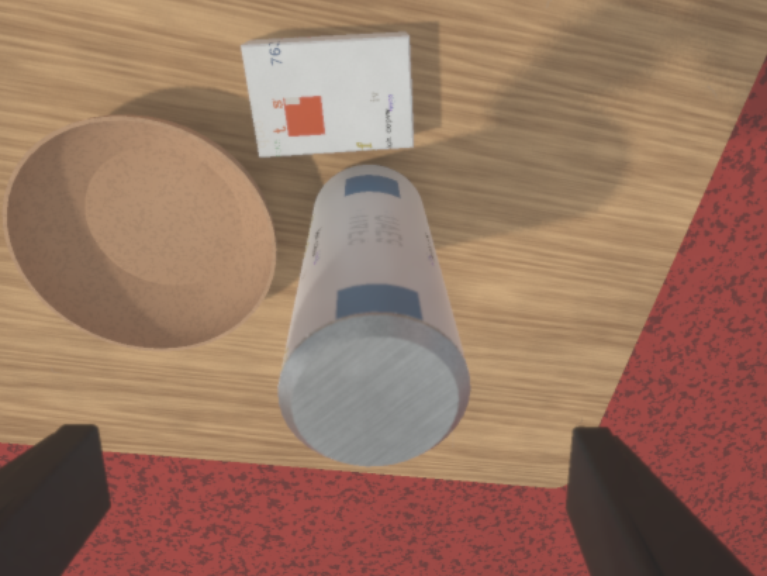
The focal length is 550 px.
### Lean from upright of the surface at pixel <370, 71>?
90 deg

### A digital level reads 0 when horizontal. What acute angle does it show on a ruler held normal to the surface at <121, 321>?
26 deg

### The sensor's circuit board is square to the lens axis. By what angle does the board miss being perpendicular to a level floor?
60 deg

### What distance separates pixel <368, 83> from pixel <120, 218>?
13 cm

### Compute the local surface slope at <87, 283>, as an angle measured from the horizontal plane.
49 deg

